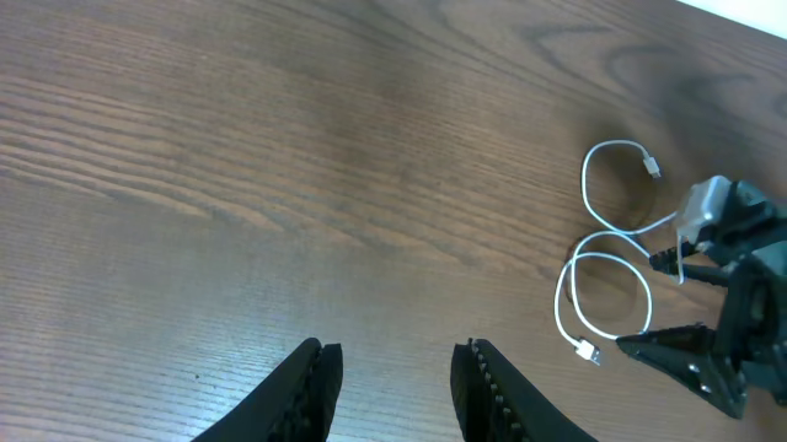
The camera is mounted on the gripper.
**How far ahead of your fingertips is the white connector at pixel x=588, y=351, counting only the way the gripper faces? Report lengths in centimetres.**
approximately 22.3 centimetres

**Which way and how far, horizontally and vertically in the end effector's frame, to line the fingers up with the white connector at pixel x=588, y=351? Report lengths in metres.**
0.188 metres to the right, 0.213 metres down

